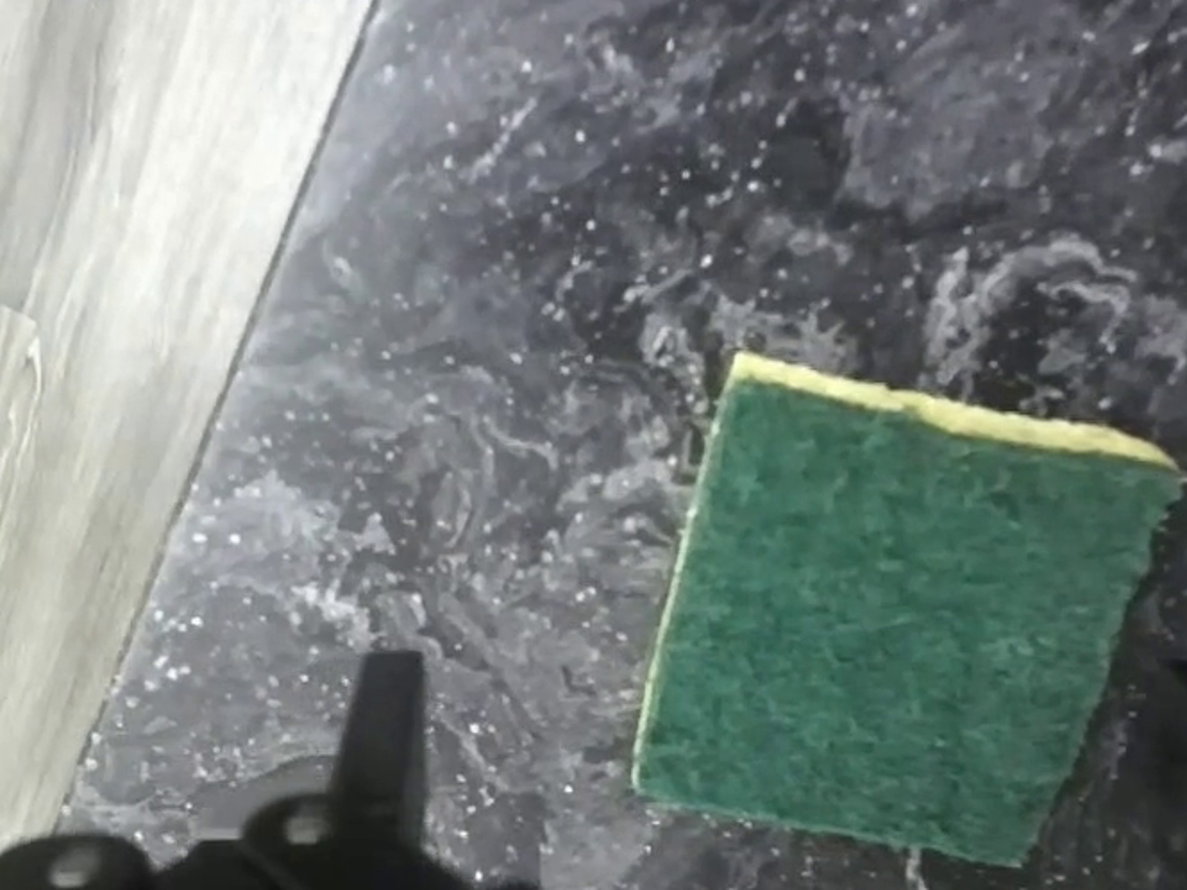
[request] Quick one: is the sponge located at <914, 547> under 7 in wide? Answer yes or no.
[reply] yes
